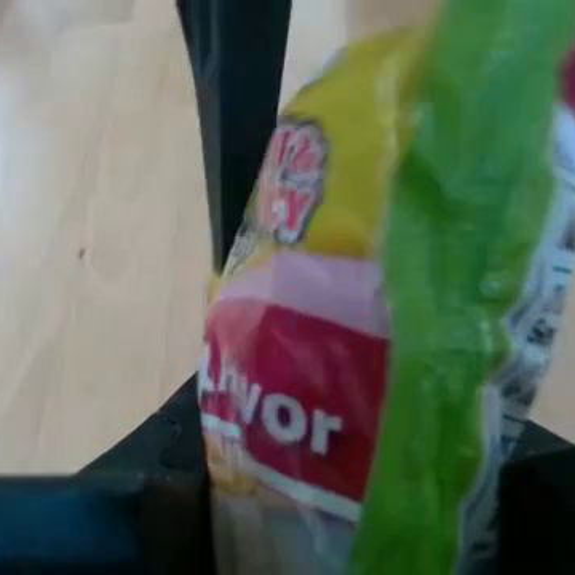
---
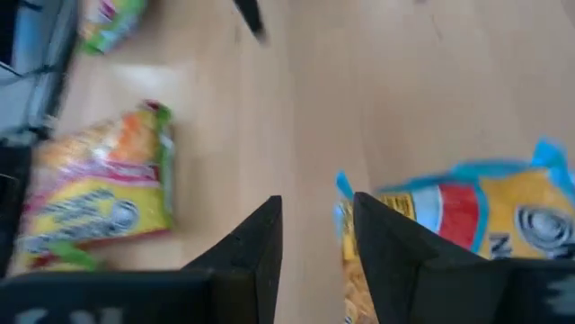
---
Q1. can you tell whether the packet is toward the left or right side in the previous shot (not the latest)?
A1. Right

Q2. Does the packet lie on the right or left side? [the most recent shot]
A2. Left

